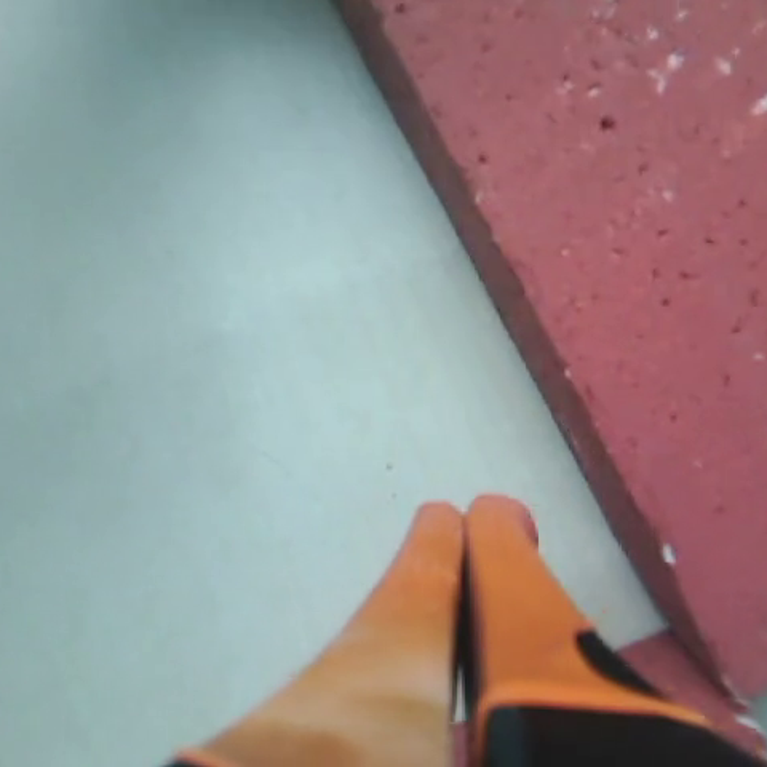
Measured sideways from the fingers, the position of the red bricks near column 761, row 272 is 5 centimetres to the right.
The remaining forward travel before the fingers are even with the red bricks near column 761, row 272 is 3 centimetres.
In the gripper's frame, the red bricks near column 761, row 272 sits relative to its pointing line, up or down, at 4 centimetres up.
